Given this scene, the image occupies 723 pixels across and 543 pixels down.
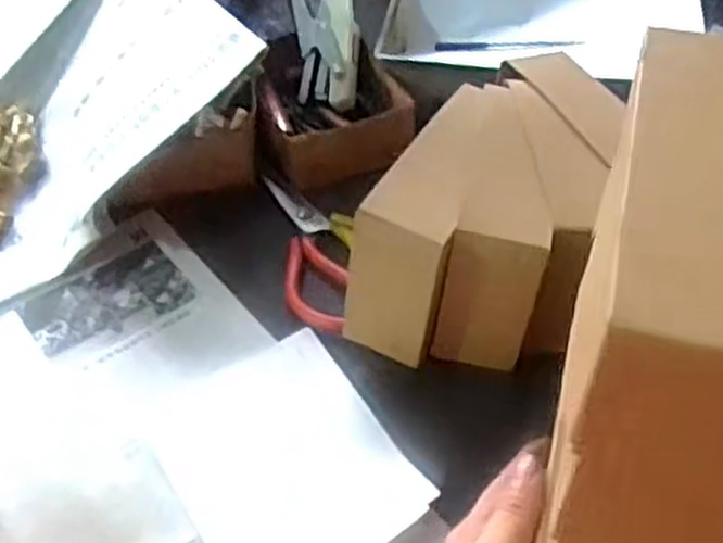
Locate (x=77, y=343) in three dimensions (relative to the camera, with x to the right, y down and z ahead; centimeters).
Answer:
(-19.8, 5.0, 60.5)

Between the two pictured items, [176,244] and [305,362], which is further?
[176,244]

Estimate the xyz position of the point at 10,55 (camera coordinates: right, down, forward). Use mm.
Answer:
(-334, -205, 812)

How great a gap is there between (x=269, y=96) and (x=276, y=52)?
45 millimetres

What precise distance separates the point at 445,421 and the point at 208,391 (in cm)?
15.4

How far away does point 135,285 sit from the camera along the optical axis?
64.3cm

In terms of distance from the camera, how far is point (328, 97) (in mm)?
743

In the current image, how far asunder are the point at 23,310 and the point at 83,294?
0.139 ft

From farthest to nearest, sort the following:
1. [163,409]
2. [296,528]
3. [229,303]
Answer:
[229,303], [163,409], [296,528]

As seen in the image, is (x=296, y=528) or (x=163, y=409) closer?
(x=296, y=528)

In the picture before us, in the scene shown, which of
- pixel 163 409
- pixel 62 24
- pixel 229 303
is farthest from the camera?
pixel 62 24

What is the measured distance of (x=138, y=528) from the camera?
491mm

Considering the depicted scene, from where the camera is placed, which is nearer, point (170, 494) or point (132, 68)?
point (170, 494)

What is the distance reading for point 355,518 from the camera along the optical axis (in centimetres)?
48.9

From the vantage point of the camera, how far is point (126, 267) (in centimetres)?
65.3

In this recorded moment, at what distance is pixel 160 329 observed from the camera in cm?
61.2

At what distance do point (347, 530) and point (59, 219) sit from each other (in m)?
0.353

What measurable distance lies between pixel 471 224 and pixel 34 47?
1.699ft

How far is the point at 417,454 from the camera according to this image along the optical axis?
0.514 meters

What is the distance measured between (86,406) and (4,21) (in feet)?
1.564

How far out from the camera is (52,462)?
52.6 centimetres

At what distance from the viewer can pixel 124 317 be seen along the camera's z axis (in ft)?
2.038

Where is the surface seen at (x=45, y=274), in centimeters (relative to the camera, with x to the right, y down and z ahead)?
(-23.7, 0.2, 64.7)
